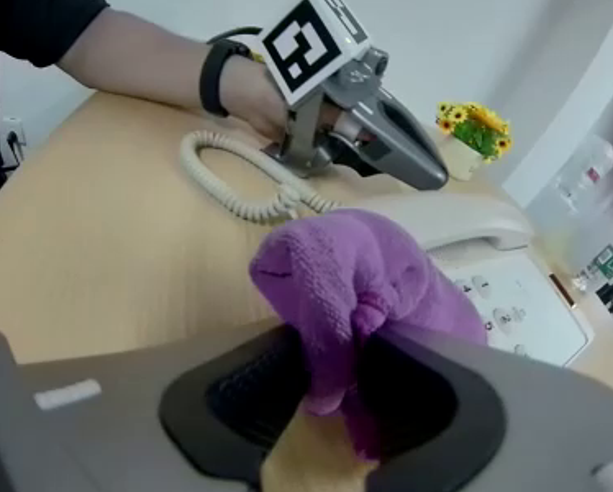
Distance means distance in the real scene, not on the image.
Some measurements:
Prompt: Say how far the point at 349,25 is from the point at 526,337.
Response: 26.8 cm

Prompt: What's the z-distance of the point at 192,54 from the camera?
Response: 19.5 cm

Prompt: Which is farther out, the point at 154,333 or the point at 230,214?
Response: the point at 230,214

Prompt: How far is the point at 336,7 located from the point at 192,54?
Response: 15.3 cm

Prompt: Need the closer of the point at 336,7 and the point at 490,169 to the camera.
Response: the point at 336,7

Prompt: i need the depth for the point at 526,337
Response: 13.2 cm

